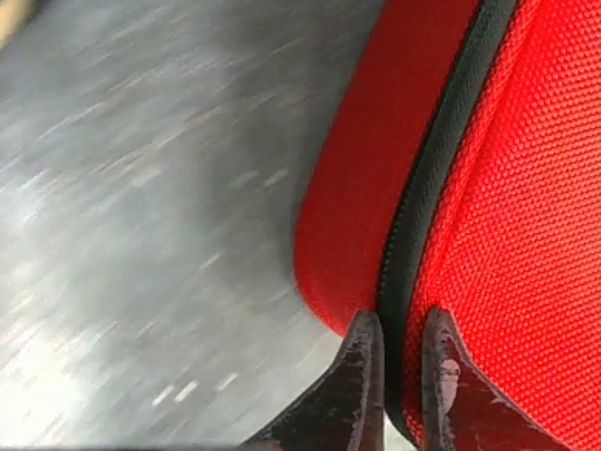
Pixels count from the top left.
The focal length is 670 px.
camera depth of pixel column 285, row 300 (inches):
9.3
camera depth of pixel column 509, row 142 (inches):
5.7
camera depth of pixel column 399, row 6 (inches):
7.8
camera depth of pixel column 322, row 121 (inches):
9.1
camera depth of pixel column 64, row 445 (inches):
8.9
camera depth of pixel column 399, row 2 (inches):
7.8
